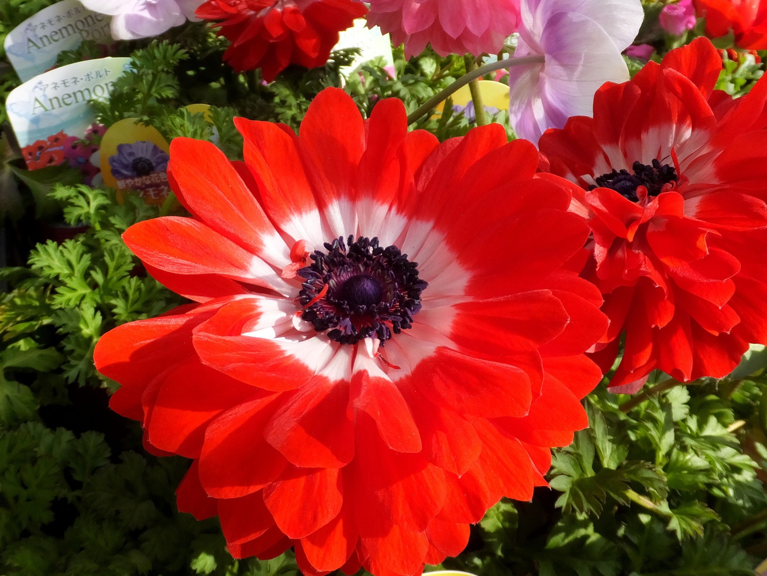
How far away from the viewer does the plant label tag located at [61, 99] sit in centimeters? Round it. Return JSON.
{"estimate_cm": 34}

How far away does the anemone flower stem located at [465, 81] sit from the point where this was shot in centimeters? Round it. Return JSON.
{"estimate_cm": 22}

The anemone flower stem located at [465, 81] and the plant label tag located at [61, 99]: distance in centimeters? Round it. Return JSON.
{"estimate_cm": 19}

Let me know the depth of the white anemone flower located at [570, 33]. Measure in centimeters. Round it. Return JSON.
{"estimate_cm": 20}

How far apart, point to point, are the white anemone flower located at [570, 33] and the point at [437, 207] in centimeters? Round it. Return JSON.
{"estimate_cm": 5}

Not the pixel distance, the real one: how far is the point at [632, 143] from the point at [243, 478] in centimeters? Round it. Return JSON.
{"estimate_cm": 11}

